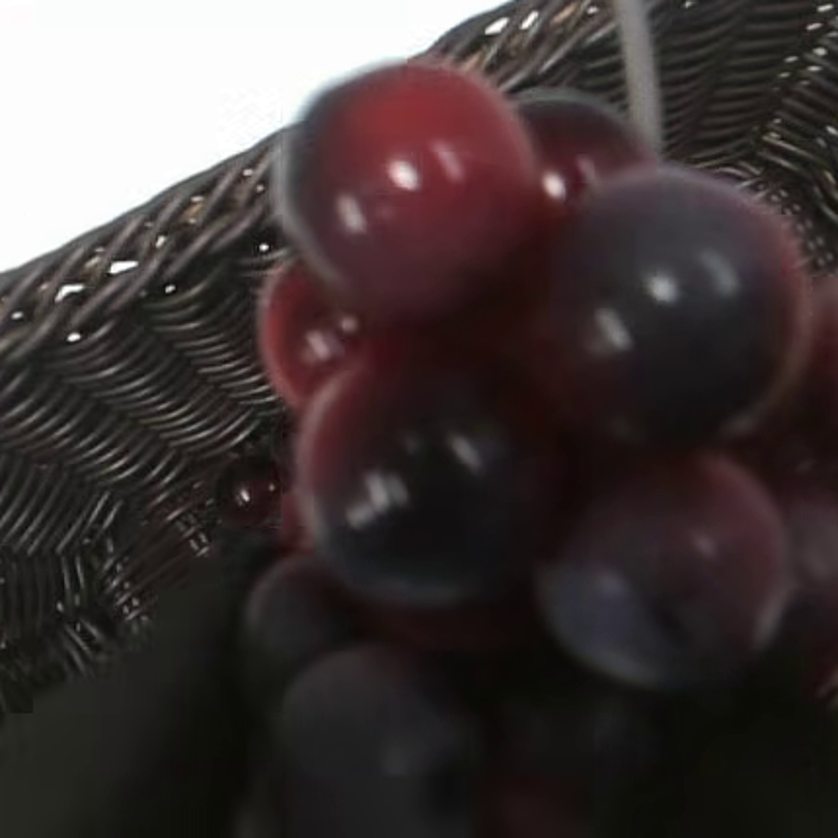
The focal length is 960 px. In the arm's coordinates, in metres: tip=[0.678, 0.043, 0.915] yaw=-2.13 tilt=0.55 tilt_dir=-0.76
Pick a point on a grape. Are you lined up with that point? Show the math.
Grape: at (564, 410)
Spot straight below the gripper: (425, 591)
Offset right in the picture ≈ 0.008 m
Offset up in the picture ≈ 0.019 m
Picture right, in the arm's axes = (cos(yaw), sin(yaw)) = (cos(-2.13), sin(-2.13)) = (-0.531, -0.848)
Picture up, in the arm's axes = (-sin(yaw), cos(yaw)) = (0.848, -0.531)
Move = offset right * picture right + offset up * picture up = 0.008 * (-0.531, -0.848) + 0.019 * (0.848, -0.531) = (0.012, -0.017) m
New position = tip + move = (0.678, 0.043) + (0.012, -0.017) = (0.690, 0.026) m
Length of the move = sqrt(0.012^2 + (-0.017)^2) = 0.021 m
Lined up (within 0.02 m)? 0.021 >= 0.02, so no
